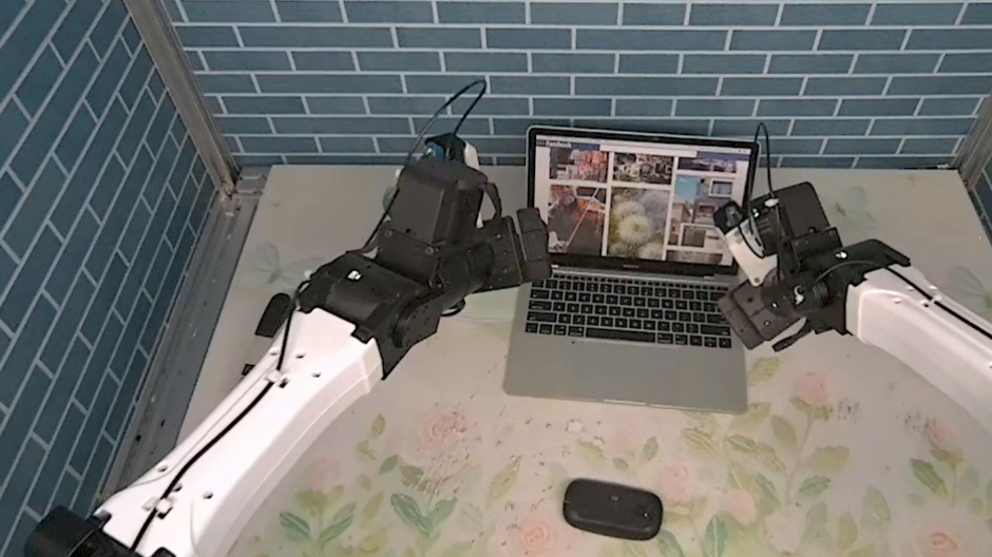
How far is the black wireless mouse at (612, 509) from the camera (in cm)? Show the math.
Real size ≈ 11.2 cm
Endpoints: (562, 502), (662, 516)
Apparent size = √((662 − 562)² + (516 − 502)²) = 101 px
Focal length ≈ 780 px
Depth = focal length × real size / apparent size = 780 × 11.2 / 101 = 86.5 cm
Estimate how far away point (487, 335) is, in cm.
104.0
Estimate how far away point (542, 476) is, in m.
0.91
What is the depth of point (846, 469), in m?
0.92
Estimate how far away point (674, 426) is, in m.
0.96
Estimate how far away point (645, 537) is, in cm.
85.8
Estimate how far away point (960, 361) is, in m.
0.55
